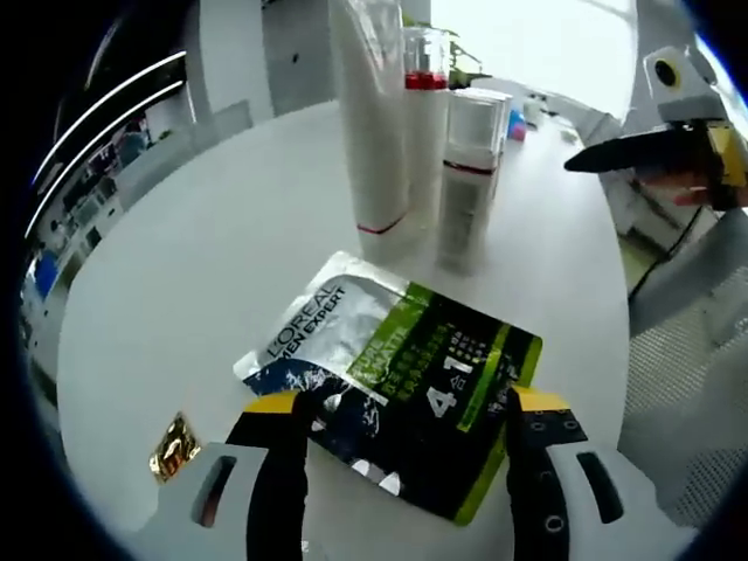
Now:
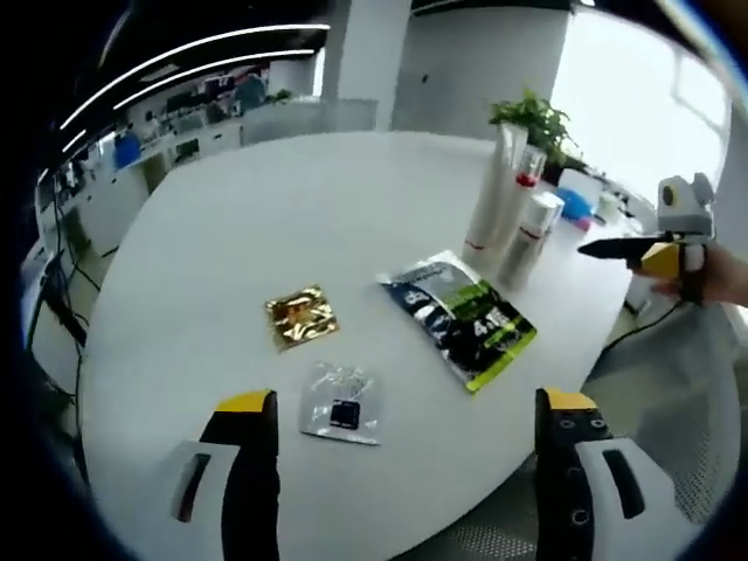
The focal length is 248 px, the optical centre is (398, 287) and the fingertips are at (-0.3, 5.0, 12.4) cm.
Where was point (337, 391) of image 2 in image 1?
out of view
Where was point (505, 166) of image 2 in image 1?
[370, 64]
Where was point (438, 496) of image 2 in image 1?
out of view
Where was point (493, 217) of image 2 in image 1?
[390, 167]
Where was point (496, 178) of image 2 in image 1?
[362, 91]
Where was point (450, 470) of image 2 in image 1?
out of view
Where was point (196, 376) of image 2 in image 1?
out of view
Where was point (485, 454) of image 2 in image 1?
out of view
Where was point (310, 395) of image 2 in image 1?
out of view
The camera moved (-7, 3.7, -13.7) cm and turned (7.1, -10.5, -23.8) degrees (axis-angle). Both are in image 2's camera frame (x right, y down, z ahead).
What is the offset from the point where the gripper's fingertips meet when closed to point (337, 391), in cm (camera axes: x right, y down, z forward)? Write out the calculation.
In image 1: out of view, so can't triangulate
Estimated depth ≈ 18.2 cm
Right of the camera ≈ -4.9 cm
Down from the camera ≈ 8.3 cm
Offset = (right, down, depth) - fingertips = (-4.9, 8.3, 18.2) - (-0.3, 5.0, 12.4) = (-4.6, 3.3, 5.8) cm
Would closing now pinch that exact spot? no
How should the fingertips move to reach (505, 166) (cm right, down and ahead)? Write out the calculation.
In image 1: (370, 64)
Lens distortion: too large to triangulate
Estimated depth ≈ 22.3 cm
Right of the camera ≈ 11.3 cm
Down from the camera ≈ -12.8 cm
Offset = (right, down, depth) - fingertips = (11.3, -12.8, 22.3) - (-0.3, 5.0, 12.4) = (11.6, -17.8, 9.9) cm
Would closing now pinch that exact spot? no
